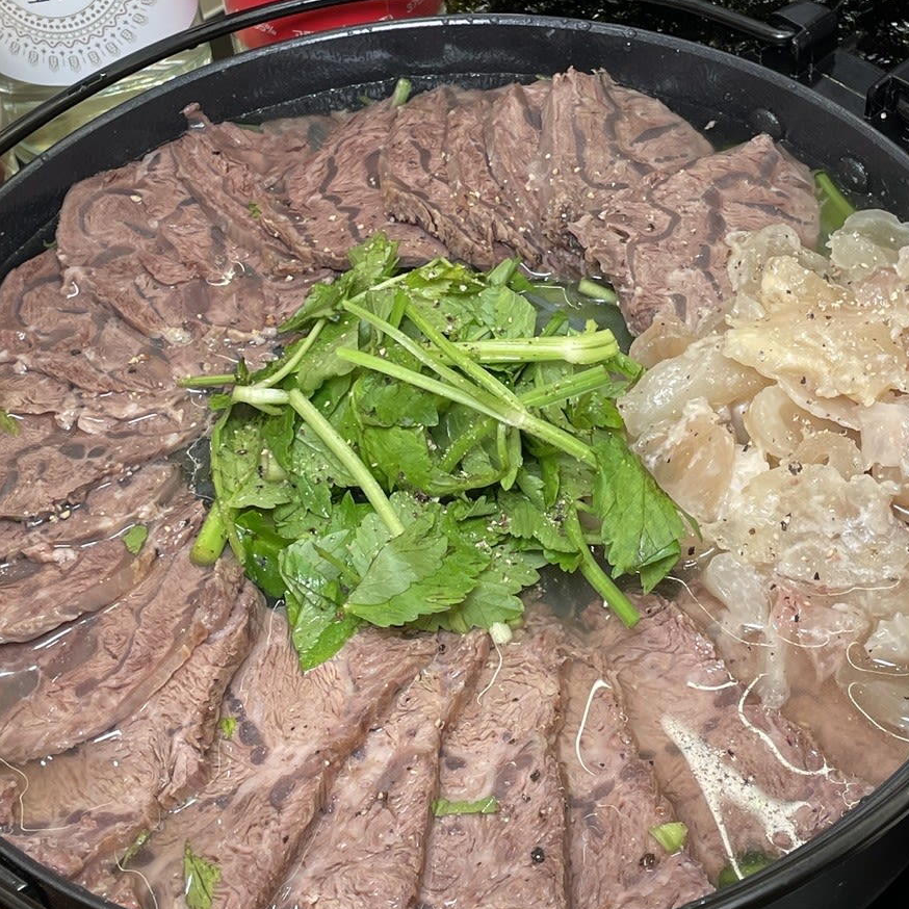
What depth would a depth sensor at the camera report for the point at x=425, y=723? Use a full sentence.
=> The point at x=425, y=723 has a depth from the camera of 55.6 cm.
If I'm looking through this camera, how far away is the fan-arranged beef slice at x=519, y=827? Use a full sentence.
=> In camera coordinates, the fan-arranged beef slice at x=519, y=827 has a depth of 53.9 cm.
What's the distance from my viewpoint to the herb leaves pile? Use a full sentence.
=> From where the picture was taken, the herb leaves pile is about 59.4 cm away.
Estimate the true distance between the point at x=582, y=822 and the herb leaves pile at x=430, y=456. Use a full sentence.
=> As the crow flies, the point at x=582, y=822 to the herb leaves pile at x=430, y=456 is 9.9 cm.
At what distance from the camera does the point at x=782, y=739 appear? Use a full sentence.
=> The point at x=782, y=739 lies at roughly 55.3 cm from the camera.
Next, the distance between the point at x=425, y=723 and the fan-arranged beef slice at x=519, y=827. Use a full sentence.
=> The direct distance between the point at x=425, y=723 and the fan-arranged beef slice at x=519, y=827 works out to 3.4 cm.
